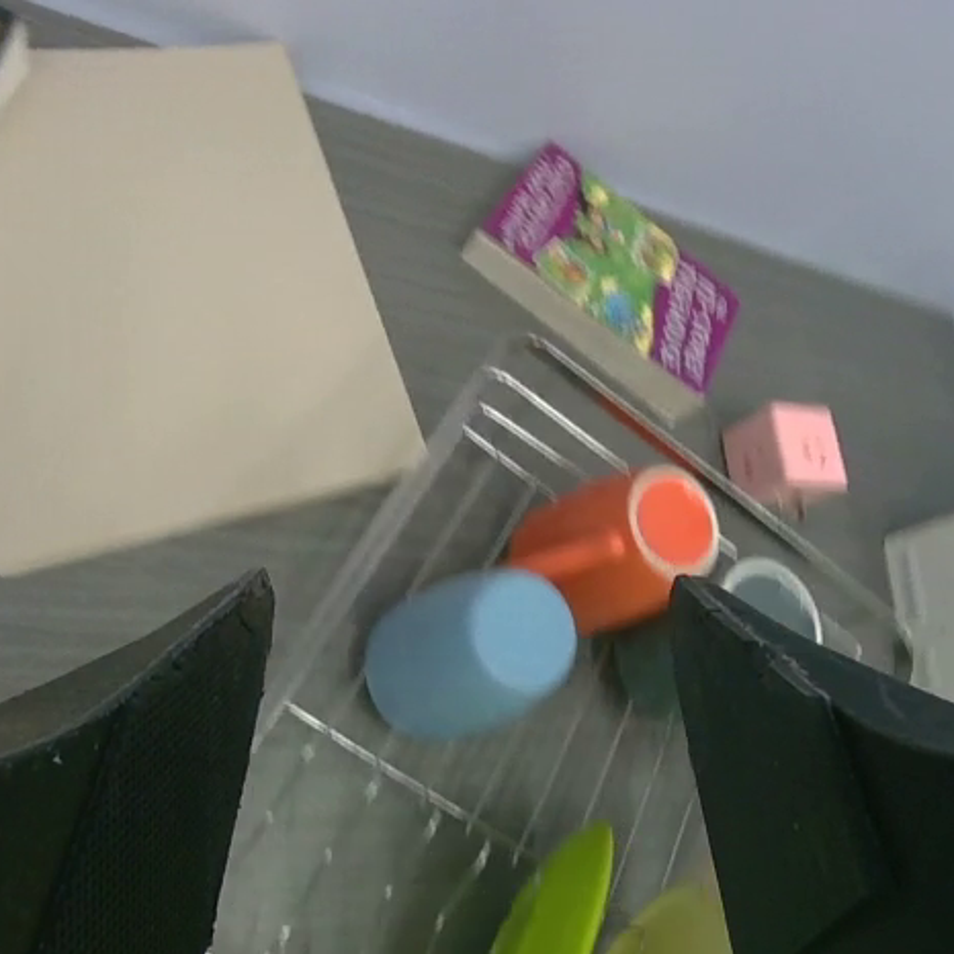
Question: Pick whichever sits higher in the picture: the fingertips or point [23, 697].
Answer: The fingertips are higher in the picture.

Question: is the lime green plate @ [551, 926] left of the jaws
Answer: No

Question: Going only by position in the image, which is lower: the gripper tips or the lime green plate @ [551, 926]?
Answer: The lime green plate @ [551, 926] is lower in the image.

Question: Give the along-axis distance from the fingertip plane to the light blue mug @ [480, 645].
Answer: The light blue mug @ [480, 645]: 8.2 cm.

